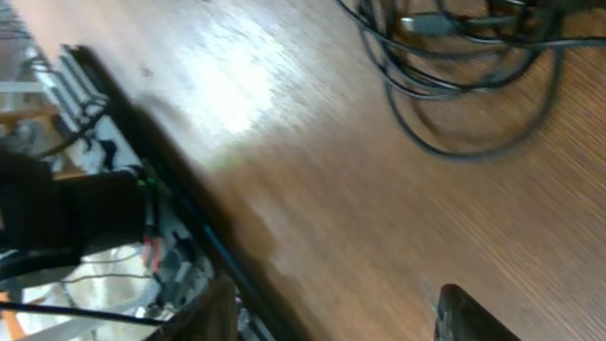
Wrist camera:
Of the spot at pixel column 438, row 25 and the spot at pixel column 188, row 20, nearest the camera position is the spot at pixel column 438, row 25.
Of the spot at pixel column 36, row 103 and the spot at pixel column 514, row 125, nearest the camera position is the spot at pixel column 514, row 125.
Of the spot at pixel column 145, row 91 and the spot at pixel column 473, row 6, nearest the camera position is the spot at pixel column 473, row 6.
The estimated depth of the spot at pixel column 396, row 49 from the camera is twenty-six centimetres.
Measured in 3D, the distance from the spot at pixel column 36, row 103 to the spot at pixel column 188, row 20 is two hundred fifty-five centimetres.
